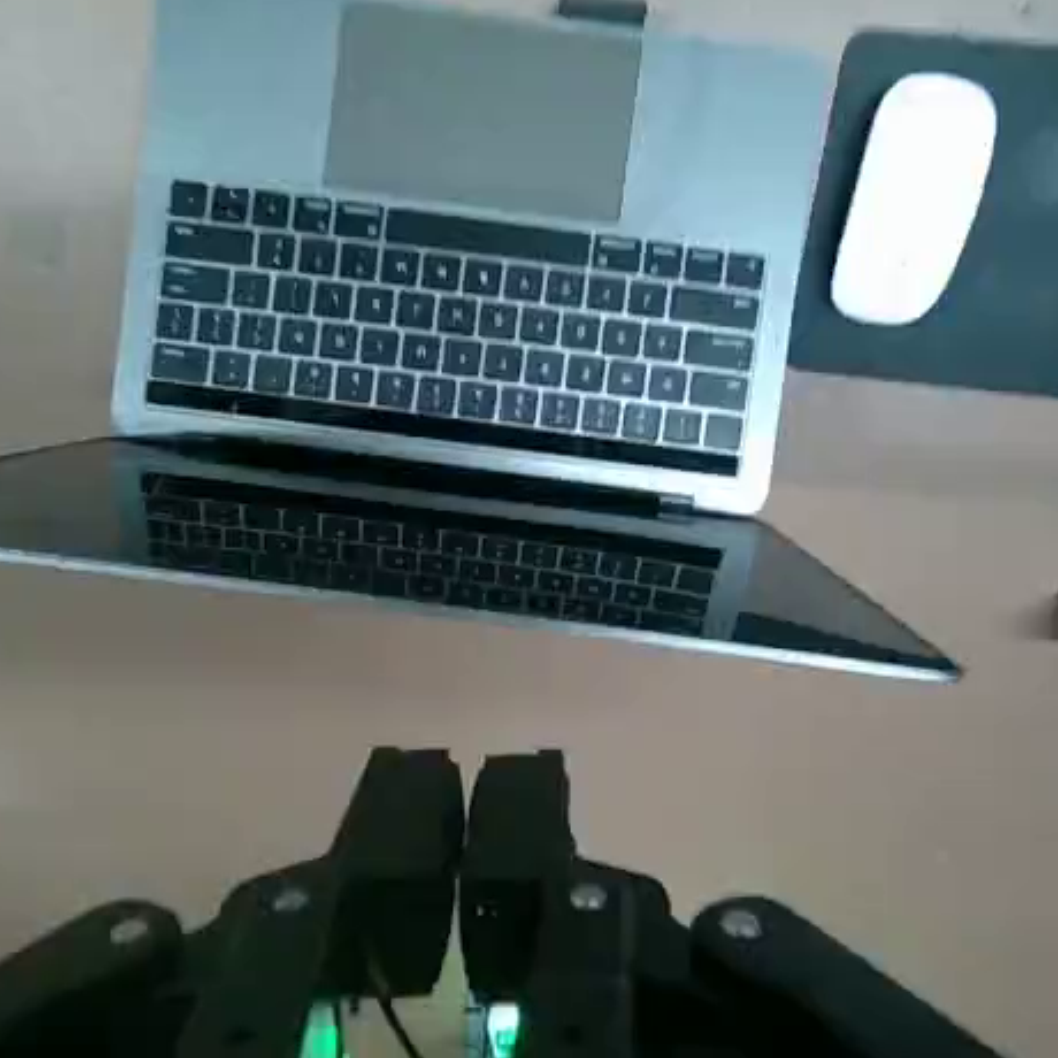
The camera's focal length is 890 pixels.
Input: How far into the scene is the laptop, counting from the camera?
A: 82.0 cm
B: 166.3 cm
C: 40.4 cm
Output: C
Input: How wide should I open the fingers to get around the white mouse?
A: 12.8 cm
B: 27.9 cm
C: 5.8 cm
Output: C
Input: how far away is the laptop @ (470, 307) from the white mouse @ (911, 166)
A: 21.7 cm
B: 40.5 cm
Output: A
